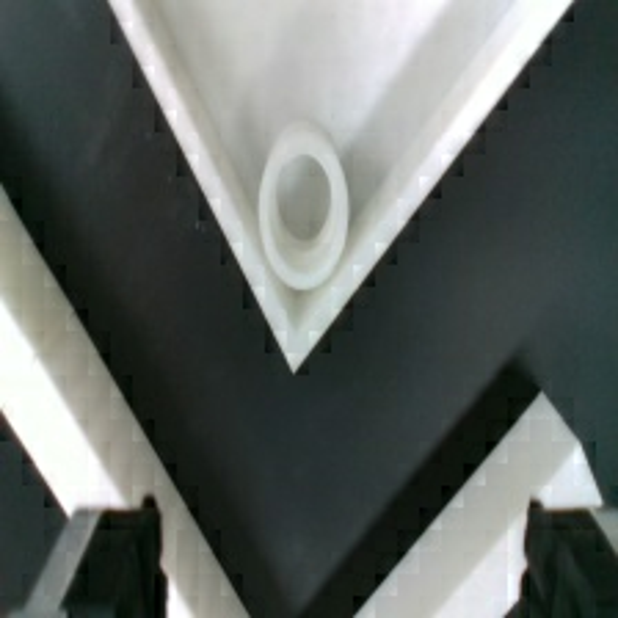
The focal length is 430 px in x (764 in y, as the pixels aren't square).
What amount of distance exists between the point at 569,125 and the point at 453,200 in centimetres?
5.1

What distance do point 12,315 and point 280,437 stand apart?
10.9cm

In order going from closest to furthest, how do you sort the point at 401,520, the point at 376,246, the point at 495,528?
the point at 376,246 → the point at 495,528 → the point at 401,520

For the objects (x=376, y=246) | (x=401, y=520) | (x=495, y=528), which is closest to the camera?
(x=376, y=246)

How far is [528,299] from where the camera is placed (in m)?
0.196

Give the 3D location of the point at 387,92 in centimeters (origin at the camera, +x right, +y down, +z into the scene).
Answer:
(3.1, -4.9, 18.0)

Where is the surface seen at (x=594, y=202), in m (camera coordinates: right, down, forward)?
(0.123, -0.025, 0.191)

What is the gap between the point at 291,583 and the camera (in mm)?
215

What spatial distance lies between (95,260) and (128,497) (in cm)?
5.8

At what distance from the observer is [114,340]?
0.628ft

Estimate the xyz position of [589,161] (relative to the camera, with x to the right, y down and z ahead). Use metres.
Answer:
(0.118, -0.035, 0.188)

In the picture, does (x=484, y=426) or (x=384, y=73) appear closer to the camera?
(x=384, y=73)

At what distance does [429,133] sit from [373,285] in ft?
0.140

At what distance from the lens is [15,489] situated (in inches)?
7.91

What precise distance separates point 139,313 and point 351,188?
9.7cm

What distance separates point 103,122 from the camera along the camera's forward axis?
177 millimetres

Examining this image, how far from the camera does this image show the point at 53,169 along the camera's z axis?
17.9 cm

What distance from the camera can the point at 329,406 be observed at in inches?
7.90

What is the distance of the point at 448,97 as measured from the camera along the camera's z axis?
0.180m

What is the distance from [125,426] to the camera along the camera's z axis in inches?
7.34

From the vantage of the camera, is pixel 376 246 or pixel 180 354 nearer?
pixel 376 246
